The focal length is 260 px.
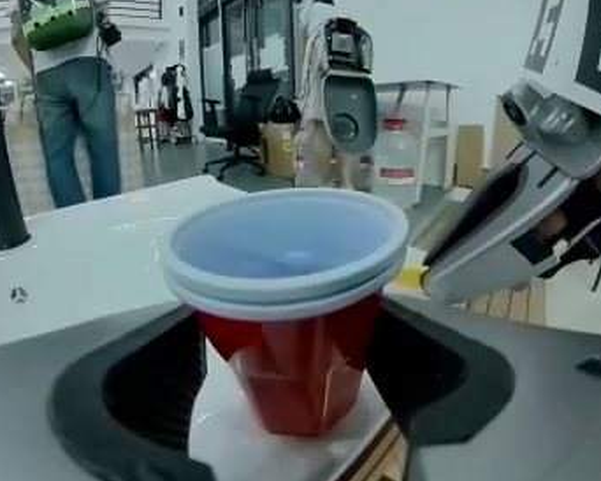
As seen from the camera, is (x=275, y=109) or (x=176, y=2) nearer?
(x=275, y=109)

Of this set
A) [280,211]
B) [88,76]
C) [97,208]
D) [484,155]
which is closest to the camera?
[280,211]

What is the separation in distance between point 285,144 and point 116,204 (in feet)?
6.452

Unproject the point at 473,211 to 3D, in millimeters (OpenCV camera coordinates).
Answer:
(117, -15, 164)

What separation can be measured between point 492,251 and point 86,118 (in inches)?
58.71

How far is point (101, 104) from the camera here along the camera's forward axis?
37.47 inches

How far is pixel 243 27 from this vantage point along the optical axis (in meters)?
3.202

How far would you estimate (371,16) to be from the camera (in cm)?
179.4

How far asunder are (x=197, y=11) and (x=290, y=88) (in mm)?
3030

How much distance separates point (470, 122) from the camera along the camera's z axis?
1.735 m

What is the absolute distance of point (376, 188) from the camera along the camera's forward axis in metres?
1.586

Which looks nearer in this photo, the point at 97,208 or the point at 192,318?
the point at 192,318

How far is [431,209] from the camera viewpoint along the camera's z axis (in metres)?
1.603

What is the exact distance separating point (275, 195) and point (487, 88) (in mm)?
2288

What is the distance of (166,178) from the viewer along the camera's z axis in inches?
95.32

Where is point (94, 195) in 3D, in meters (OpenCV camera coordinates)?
(-1.129, -0.191, 1.213)

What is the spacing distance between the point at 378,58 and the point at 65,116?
2.373 m

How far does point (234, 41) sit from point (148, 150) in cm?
239.8

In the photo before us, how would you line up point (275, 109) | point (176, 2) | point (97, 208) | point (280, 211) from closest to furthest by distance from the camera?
point (280, 211), point (97, 208), point (275, 109), point (176, 2)

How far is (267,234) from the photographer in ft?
0.331

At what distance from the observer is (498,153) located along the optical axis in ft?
5.563

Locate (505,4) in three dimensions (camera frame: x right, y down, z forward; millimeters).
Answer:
(1543, -1574, 1151)

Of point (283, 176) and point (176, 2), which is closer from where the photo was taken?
point (283, 176)
